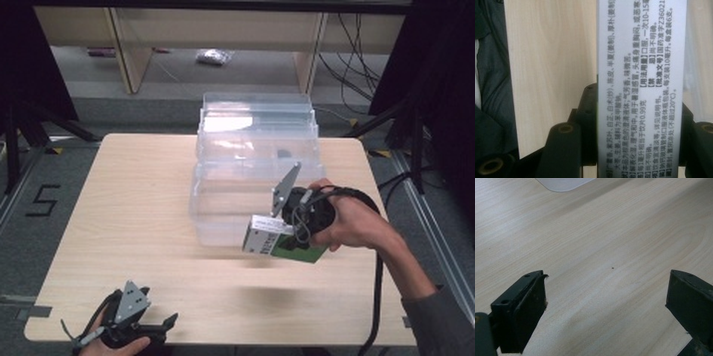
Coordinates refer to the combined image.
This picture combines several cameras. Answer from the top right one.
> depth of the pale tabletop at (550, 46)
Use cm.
~27.6 centimeters.
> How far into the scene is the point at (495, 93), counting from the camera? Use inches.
~15.0 inches.
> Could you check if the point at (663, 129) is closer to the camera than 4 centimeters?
No.
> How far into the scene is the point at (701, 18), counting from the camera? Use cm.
~26.5 centimeters.
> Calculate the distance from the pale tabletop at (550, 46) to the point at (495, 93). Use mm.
~180 millimeters.
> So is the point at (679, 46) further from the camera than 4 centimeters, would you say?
Yes.
